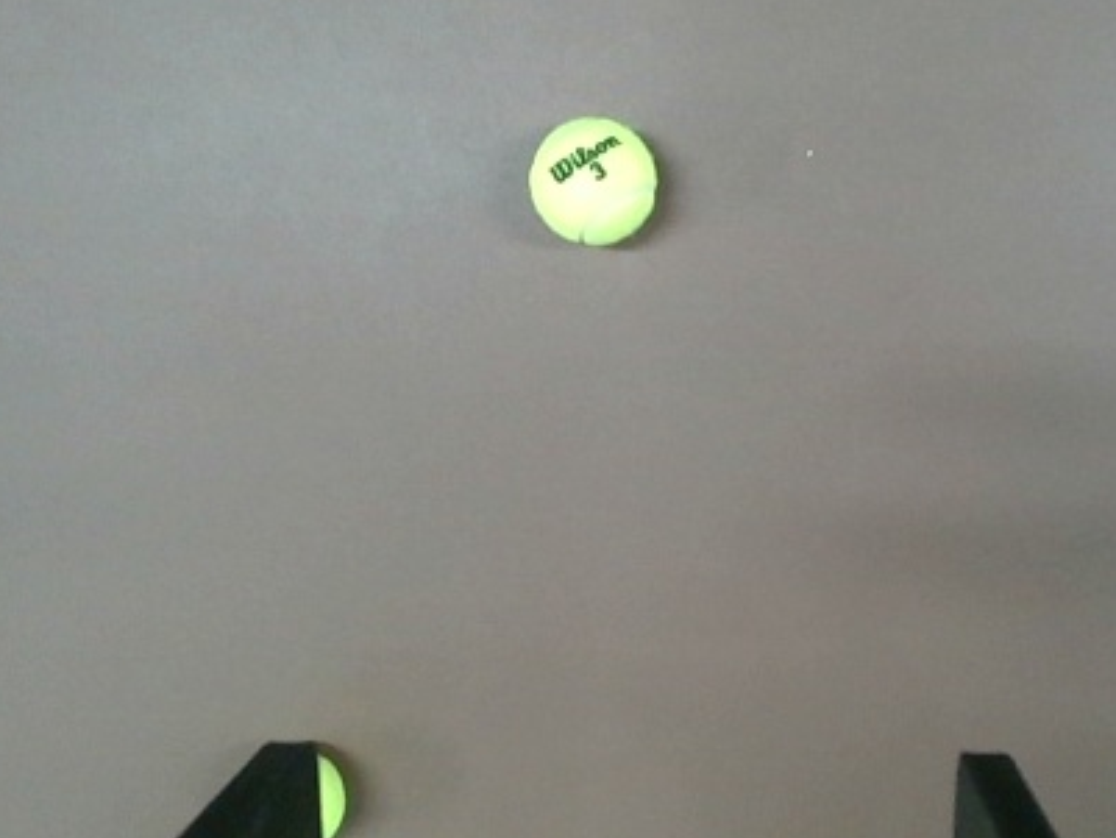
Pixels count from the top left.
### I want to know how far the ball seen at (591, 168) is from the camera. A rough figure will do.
57 cm

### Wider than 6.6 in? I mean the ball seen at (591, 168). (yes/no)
no

